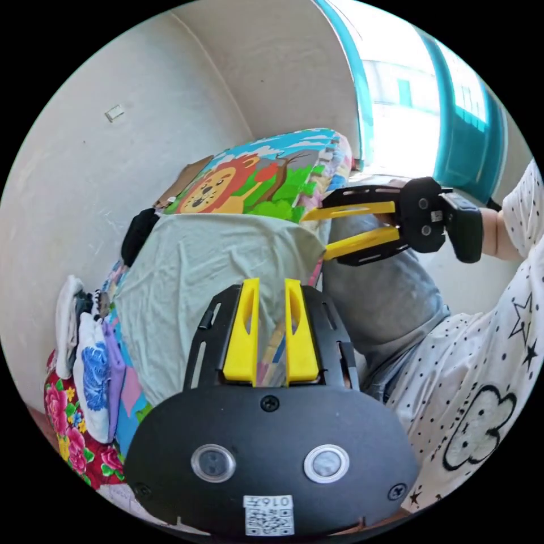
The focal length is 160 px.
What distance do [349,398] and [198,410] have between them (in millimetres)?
54

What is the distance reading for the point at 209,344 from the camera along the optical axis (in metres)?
0.072

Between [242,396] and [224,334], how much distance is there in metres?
0.036

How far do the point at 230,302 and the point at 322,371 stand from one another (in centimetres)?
6.5

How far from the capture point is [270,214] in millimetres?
359

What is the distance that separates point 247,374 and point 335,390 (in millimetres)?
36

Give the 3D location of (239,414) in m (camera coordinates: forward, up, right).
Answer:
(0.041, -0.046, -0.011)

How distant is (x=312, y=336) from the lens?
3.05 inches

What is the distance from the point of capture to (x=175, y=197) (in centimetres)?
71.1

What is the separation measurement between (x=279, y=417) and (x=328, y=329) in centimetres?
5.1

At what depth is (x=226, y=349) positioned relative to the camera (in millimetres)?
71

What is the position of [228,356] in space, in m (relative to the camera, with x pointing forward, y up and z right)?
(0.067, -0.036, -0.021)

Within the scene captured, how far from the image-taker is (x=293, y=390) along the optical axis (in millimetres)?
49

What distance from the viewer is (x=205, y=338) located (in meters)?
0.074

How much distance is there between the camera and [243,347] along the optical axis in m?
0.072

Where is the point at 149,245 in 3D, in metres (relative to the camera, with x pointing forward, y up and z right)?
(0.489, 0.120, -0.462)

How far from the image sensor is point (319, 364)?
0.064 metres
